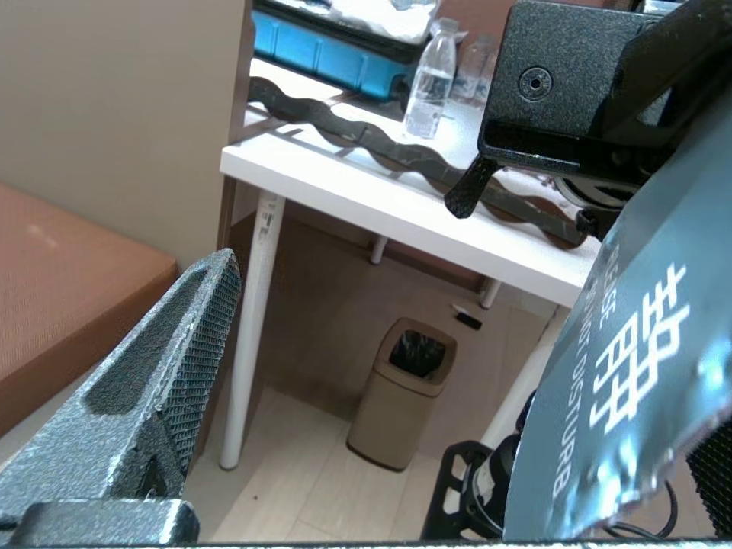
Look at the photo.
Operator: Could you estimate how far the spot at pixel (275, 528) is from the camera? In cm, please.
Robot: 97 cm.
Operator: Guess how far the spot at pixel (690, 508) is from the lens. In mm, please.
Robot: Its depth is about 1326 mm.
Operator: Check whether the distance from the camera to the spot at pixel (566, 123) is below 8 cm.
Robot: No.
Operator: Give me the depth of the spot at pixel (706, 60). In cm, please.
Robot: Approximately 11 cm.
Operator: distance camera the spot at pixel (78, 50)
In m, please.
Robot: Somewhere near 0.70 m.
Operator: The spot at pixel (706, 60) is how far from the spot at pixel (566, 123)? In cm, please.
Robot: Just about 5 cm.
